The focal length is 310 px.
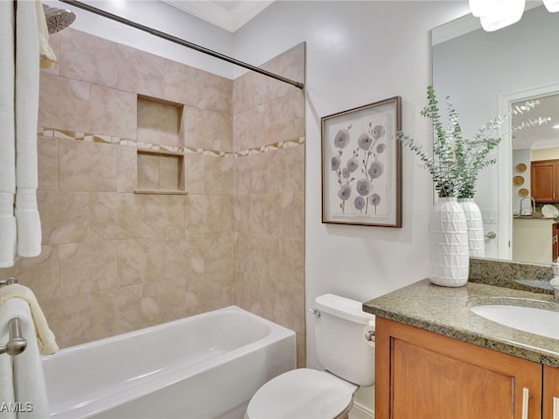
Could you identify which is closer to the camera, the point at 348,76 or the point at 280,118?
the point at 348,76

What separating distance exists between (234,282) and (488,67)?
2215 mm

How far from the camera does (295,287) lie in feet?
6.96

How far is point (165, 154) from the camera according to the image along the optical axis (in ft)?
7.59

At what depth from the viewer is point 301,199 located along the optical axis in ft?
6.82

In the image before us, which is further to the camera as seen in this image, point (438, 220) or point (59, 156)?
point (59, 156)

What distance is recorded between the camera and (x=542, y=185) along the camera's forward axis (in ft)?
4.02

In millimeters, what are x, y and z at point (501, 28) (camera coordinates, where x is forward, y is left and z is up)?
(1261, -891, 729)

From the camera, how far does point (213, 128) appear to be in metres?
2.51

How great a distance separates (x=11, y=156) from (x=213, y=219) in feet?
6.41

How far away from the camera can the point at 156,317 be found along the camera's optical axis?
2.25m

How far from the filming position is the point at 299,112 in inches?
82.0

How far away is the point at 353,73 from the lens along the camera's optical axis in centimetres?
178

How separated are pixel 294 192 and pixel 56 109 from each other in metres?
1.51

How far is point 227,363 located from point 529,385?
1.35m

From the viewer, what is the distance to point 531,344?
2.50 ft

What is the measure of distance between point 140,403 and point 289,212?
1.33 metres

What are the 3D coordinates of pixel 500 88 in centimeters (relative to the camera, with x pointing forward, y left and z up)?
(130, -91, 50)

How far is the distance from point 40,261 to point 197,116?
1392 mm

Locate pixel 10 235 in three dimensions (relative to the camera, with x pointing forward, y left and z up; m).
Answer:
(0.59, 0.50, -0.05)

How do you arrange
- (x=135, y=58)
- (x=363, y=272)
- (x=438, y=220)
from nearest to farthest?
(x=438, y=220)
(x=363, y=272)
(x=135, y=58)

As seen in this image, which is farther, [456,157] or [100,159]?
[100,159]

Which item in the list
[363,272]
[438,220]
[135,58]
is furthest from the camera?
[135,58]
